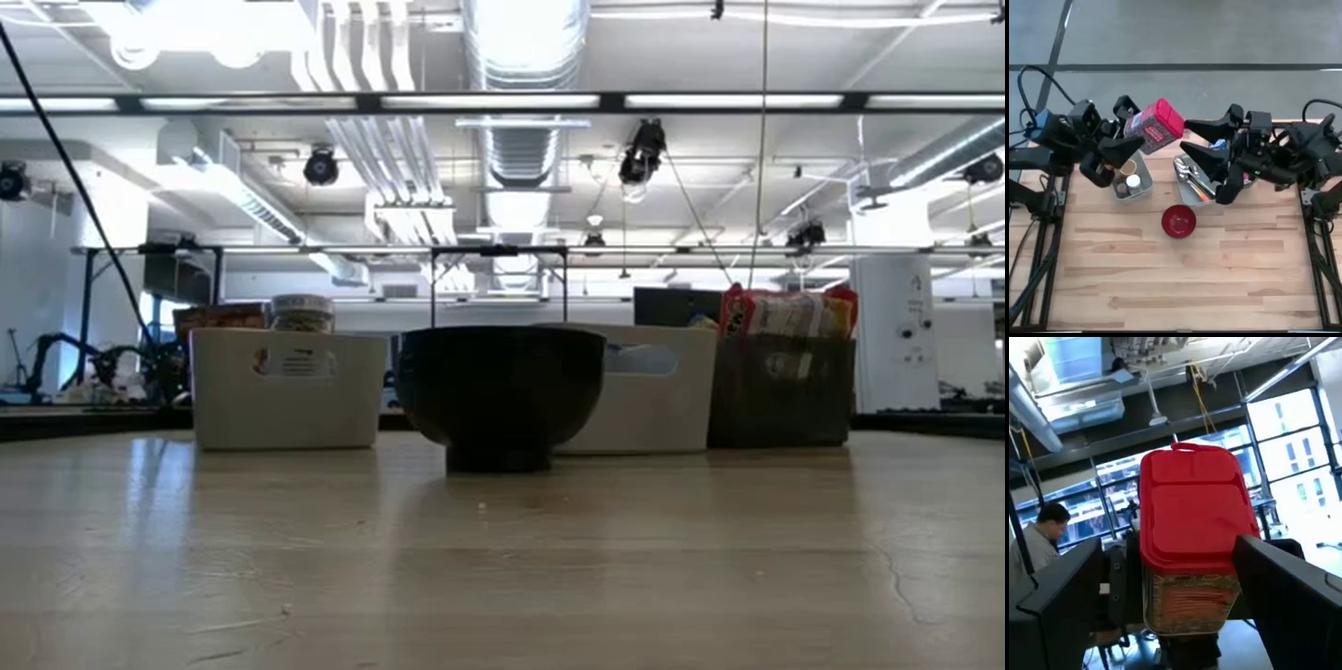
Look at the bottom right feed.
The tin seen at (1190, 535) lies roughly 0.014 m from the fingertips.
